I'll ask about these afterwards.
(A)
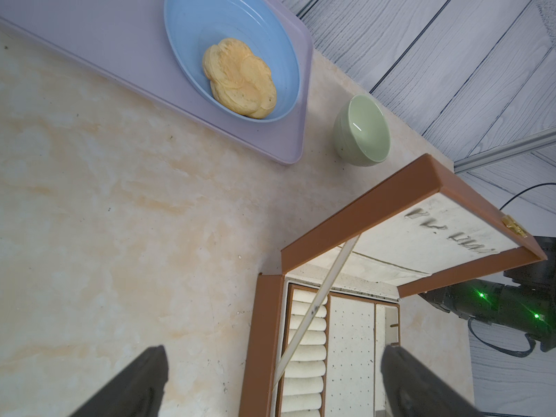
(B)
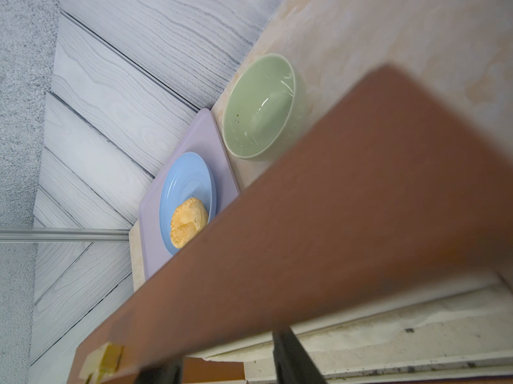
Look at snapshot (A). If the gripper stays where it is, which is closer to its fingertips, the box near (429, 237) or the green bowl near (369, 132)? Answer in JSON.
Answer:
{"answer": "box"}
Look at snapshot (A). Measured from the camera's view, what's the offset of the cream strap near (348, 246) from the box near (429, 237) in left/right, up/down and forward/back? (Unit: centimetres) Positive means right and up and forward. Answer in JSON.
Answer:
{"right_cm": -8.6, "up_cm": -0.6, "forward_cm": -2.7}
